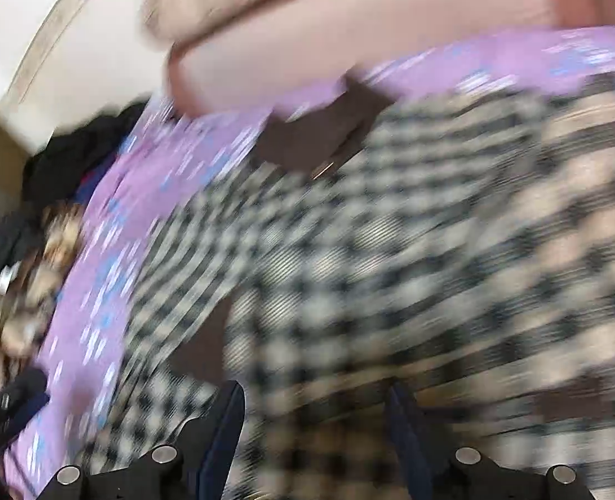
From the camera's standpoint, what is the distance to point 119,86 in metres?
0.90

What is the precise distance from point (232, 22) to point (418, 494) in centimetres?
62.4

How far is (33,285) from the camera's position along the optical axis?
49.0 cm

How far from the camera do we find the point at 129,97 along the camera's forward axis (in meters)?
0.93

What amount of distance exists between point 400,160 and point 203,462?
0.781 feet

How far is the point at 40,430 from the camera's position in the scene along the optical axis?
306 mm

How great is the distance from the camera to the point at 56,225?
63.1 centimetres

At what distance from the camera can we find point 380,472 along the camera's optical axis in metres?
0.13

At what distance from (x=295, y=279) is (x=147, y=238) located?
299 millimetres

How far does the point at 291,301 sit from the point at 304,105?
0.34 meters

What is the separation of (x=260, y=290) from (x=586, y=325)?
0.19 m

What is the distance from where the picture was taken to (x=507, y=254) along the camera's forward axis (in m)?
0.14

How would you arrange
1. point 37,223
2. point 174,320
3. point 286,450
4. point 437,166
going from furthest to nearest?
1. point 37,223
2. point 174,320
3. point 437,166
4. point 286,450

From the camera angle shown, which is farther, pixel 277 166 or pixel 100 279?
pixel 100 279

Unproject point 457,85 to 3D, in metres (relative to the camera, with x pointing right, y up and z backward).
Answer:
(0.152, 0.177, -0.302)

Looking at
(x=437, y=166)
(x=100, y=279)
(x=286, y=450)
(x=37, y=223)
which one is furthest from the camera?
(x=37, y=223)

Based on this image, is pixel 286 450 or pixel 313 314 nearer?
pixel 286 450

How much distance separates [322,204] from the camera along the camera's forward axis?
0.27 meters

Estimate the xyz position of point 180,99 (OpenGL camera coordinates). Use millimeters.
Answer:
(-252, 309, -607)

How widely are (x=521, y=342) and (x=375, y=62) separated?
0.47 meters

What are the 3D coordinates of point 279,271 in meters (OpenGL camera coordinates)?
(-0.019, -0.015, -0.235)

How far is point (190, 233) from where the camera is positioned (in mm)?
348

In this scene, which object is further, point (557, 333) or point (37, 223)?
point (37, 223)
